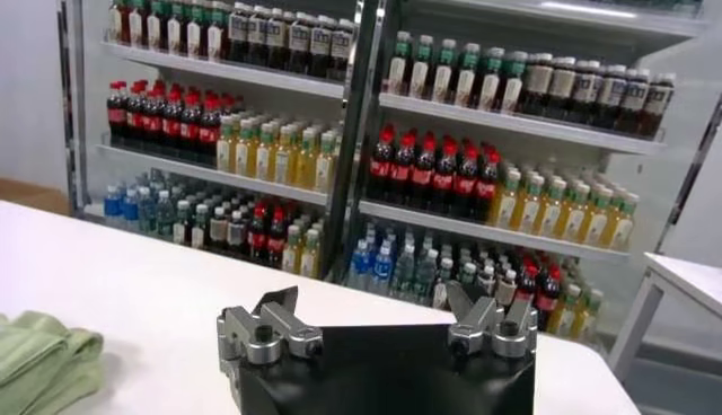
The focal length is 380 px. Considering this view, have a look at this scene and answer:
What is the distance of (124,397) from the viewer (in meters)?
0.316

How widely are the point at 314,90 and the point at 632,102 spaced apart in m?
0.979

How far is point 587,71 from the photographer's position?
1.130 m

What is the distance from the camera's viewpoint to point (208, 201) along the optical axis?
4.732 ft

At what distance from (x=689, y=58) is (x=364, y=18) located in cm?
98.9

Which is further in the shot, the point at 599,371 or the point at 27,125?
the point at 27,125

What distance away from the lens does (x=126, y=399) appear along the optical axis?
1.031 feet

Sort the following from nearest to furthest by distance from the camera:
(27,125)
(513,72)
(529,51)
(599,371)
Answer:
(599,371) → (513,72) → (529,51) → (27,125)

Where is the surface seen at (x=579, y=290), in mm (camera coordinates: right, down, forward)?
(705, 257, 1224)

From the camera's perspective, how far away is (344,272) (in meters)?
1.340

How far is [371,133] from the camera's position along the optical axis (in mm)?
1223

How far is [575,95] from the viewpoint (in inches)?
44.91

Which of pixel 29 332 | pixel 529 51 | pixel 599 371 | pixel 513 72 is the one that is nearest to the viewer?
pixel 29 332

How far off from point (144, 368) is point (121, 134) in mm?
1302

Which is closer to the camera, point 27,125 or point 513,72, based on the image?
point 513,72

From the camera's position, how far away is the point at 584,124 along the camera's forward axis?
1.170 metres

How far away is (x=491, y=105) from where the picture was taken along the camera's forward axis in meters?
1.187

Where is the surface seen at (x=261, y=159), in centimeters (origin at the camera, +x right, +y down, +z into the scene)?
(-36.2, -18.3, 129.9)

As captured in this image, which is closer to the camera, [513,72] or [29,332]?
[29,332]

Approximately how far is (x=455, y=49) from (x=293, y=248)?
860mm

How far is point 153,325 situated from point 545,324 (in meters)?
1.228

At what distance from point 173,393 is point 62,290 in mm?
222

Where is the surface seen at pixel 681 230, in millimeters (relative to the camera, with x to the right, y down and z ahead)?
(1494, 87, 1750)
